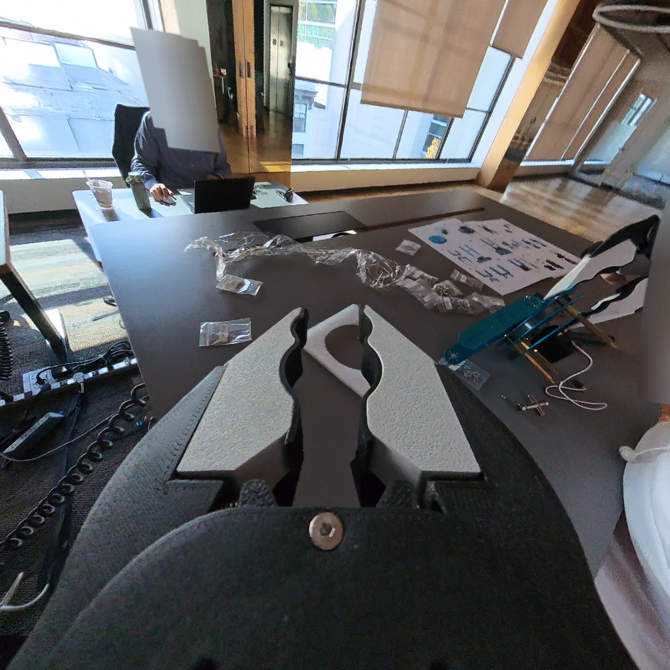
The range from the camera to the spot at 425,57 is 370.3 cm.
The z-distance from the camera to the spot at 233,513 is 5.3 cm.
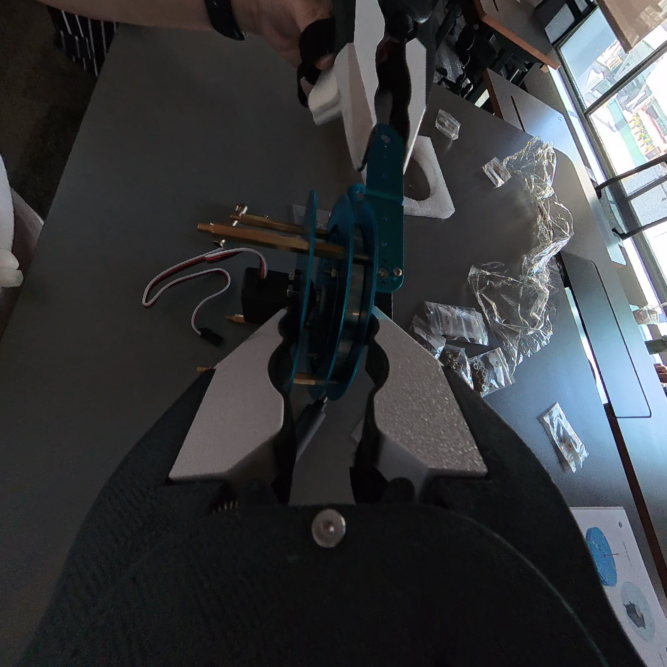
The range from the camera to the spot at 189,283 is 20.7 cm.
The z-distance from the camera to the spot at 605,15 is 289.5 cm.
